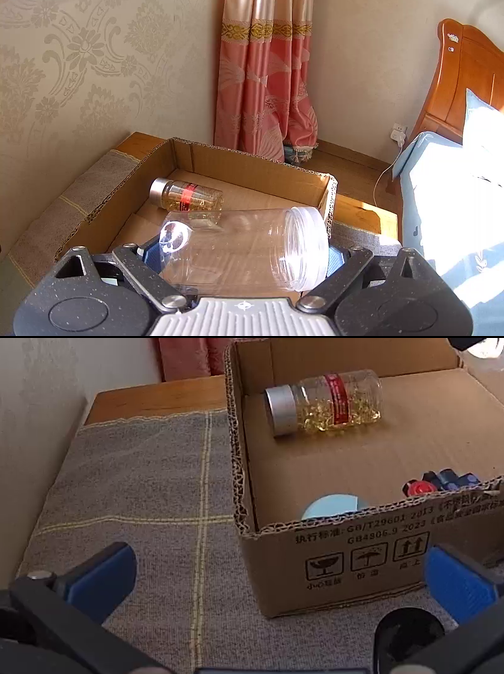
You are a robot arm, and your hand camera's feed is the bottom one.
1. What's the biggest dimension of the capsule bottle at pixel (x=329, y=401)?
9.3 centimeters.
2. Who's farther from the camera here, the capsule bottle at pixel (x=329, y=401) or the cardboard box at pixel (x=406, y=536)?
The capsule bottle.
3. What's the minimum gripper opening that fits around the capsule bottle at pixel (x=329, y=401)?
4.5 centimeters.
